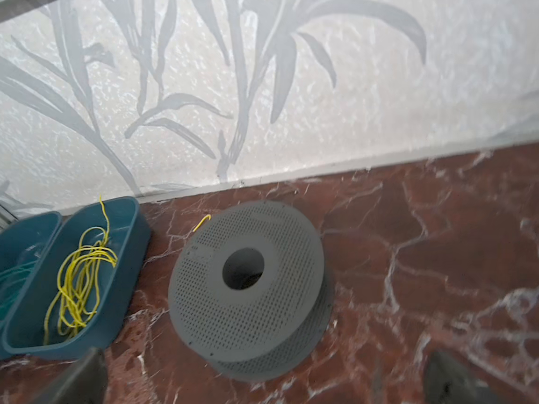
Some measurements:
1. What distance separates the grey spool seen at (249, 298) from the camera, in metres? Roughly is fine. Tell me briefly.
About 0.36 metres.
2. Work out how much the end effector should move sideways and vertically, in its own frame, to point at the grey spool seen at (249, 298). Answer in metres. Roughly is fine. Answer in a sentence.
The gripper should go 0.01 metres to the left and 0.19 metres down.
